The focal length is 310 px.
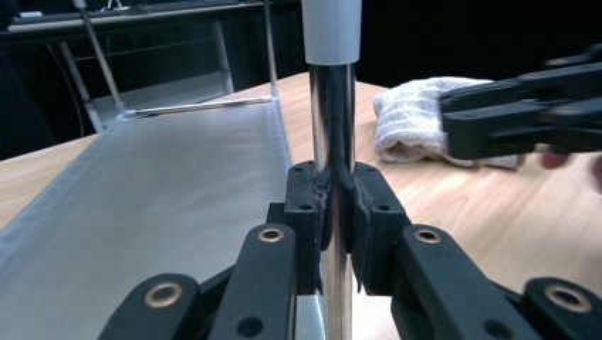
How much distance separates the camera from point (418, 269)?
0.204 feet

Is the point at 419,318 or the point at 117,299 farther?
the point at 117,299

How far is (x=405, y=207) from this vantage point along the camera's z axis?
0.279 m

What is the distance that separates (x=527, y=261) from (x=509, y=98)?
12.8cm

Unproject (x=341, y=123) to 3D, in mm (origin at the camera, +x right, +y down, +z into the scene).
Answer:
(11, -13, 84)

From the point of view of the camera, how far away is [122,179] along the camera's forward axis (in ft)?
1.158

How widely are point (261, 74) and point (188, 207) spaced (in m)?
2.144

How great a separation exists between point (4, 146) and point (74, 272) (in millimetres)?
1451

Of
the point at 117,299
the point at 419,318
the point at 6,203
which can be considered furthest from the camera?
the point at 6,203

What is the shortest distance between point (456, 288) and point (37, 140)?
166.9 cm

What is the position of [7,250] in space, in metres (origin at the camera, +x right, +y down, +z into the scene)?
(-0.253, 0.068, 0.264)

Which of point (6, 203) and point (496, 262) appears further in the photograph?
point (6, 203)

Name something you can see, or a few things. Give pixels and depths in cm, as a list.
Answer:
- white sleeve (331,33): 7.5 cm

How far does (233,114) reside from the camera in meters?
0.508

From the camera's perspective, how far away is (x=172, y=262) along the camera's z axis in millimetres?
240

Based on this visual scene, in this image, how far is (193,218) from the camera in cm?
28.4

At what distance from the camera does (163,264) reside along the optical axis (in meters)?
0.240

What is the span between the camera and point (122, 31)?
1076mm
